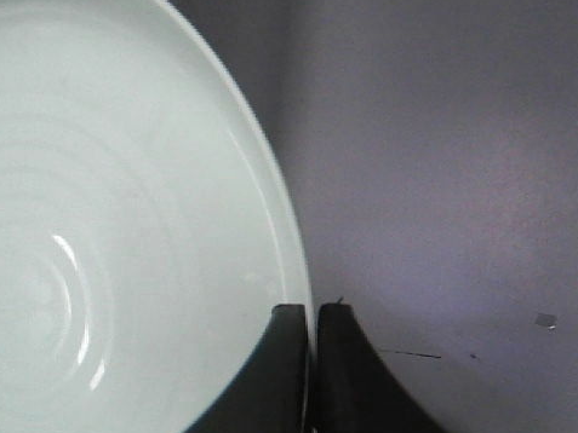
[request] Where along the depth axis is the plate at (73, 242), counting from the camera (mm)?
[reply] 154 mm
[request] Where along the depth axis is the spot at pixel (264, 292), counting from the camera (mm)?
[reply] 137 mm
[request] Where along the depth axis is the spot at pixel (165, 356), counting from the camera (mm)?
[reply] 146 mm
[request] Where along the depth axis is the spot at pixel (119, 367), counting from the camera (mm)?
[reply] 150 mm
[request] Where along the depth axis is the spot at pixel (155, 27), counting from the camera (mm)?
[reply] 139 mm
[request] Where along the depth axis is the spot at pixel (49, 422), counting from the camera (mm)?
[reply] 156 mm
